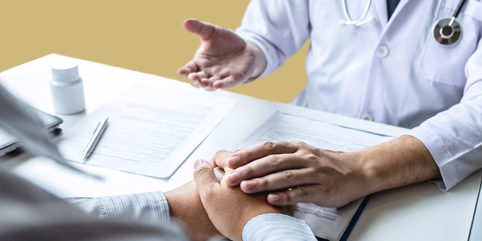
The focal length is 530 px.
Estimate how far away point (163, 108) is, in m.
0.912
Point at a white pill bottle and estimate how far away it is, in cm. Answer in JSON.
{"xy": [67, 89], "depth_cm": 86.1}
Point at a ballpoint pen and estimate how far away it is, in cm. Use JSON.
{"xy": [95, 138], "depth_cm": 80.9}
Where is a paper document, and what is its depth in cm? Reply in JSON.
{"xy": [147, 130], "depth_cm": 84.4}
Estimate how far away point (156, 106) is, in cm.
91.6
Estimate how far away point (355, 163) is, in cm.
72.7
